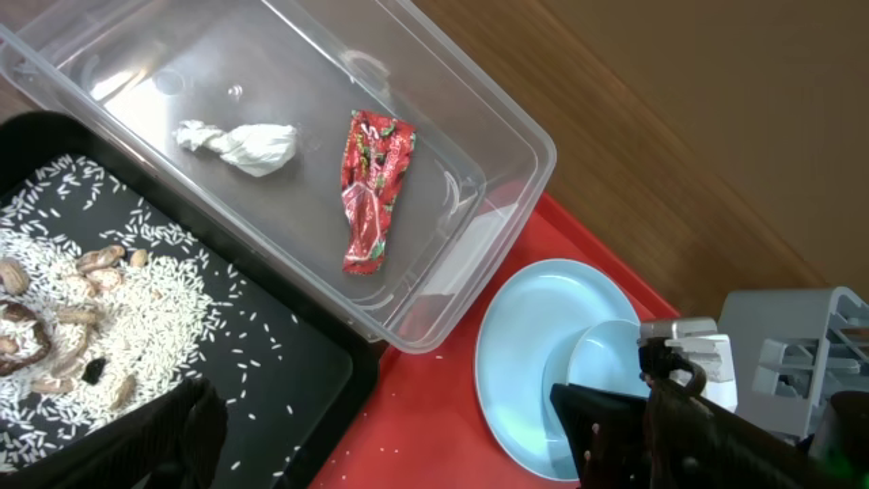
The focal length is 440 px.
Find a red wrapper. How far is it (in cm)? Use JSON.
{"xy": [382, 140], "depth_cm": 36.3}
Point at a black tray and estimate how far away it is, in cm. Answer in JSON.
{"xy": [321, 381], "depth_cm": 31.9}
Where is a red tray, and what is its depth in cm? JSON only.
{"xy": [417, 443], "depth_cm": 33.6}
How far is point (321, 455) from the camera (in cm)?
29.4
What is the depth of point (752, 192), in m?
0.552
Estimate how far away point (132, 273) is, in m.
0.287
